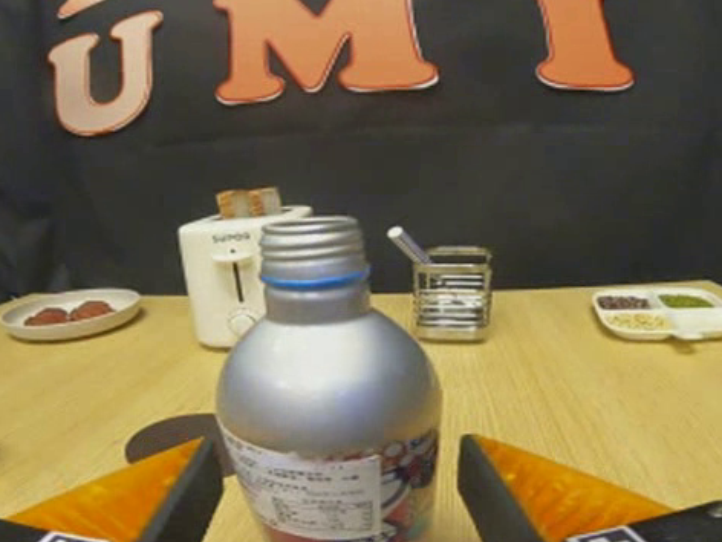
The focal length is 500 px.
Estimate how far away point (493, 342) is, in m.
0.511
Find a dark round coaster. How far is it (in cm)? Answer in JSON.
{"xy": [169, 434], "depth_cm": 36.1}
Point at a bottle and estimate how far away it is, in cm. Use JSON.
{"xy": [329, 417], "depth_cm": 13.9}
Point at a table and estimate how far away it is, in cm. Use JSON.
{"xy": [707, 426], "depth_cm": 27.5}
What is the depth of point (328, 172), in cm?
85.6
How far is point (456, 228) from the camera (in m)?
0.836
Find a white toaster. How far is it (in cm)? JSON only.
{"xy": [228, 279], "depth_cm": 53.3}
